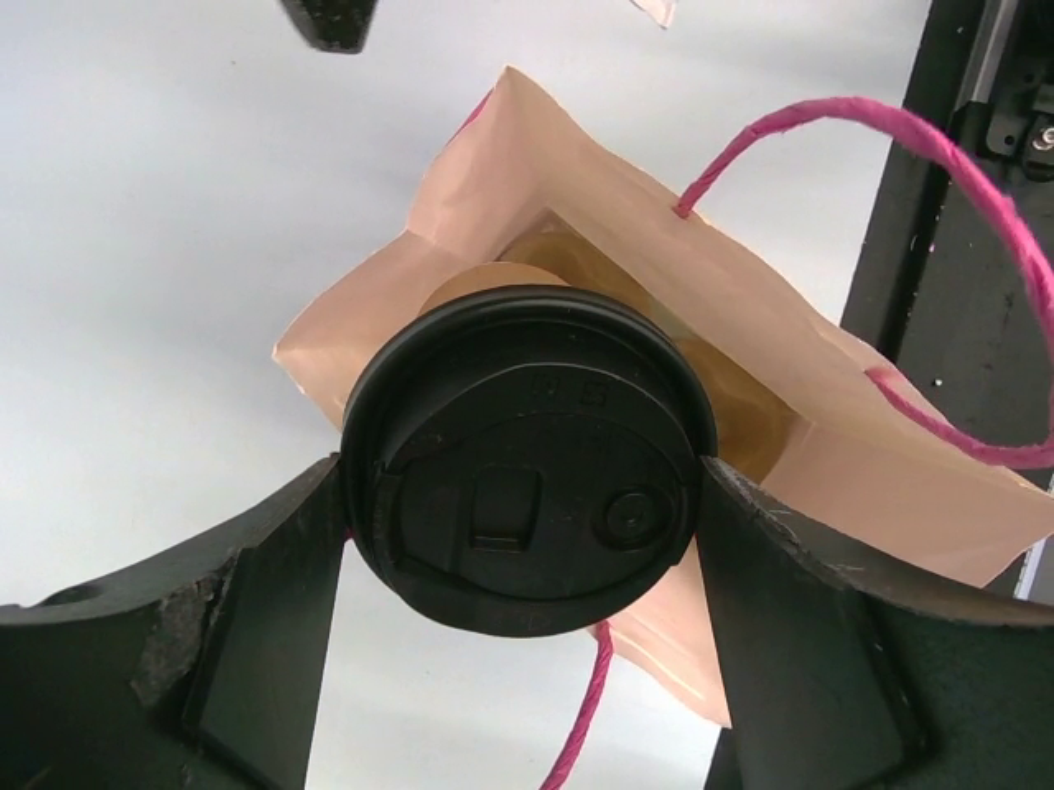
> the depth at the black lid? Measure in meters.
0.129
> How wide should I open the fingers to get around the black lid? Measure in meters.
0.076
